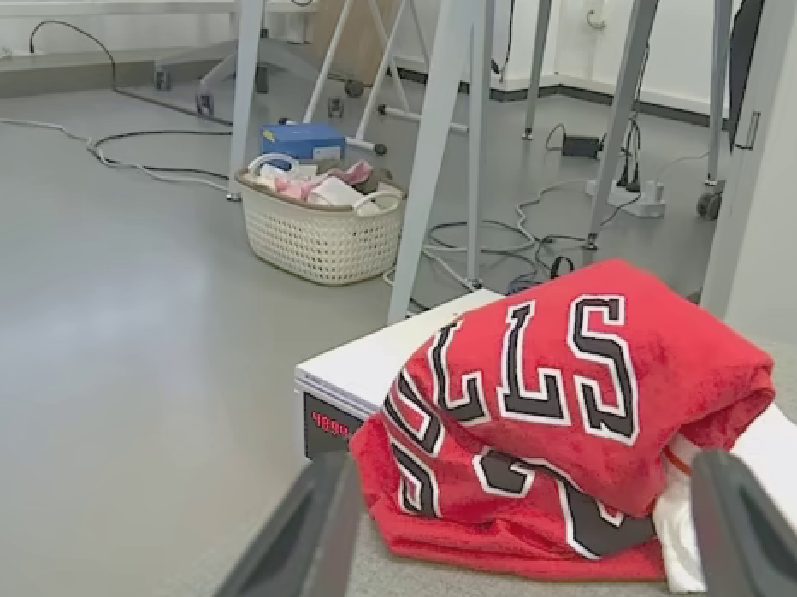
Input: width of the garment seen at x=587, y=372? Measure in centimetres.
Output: 10.9 cm.
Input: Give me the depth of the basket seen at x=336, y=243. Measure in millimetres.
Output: 1407 mm.
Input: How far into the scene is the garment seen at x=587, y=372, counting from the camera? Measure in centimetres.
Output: 30.5 cm.
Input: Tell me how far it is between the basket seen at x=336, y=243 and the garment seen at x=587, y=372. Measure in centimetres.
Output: 117.6 cm.
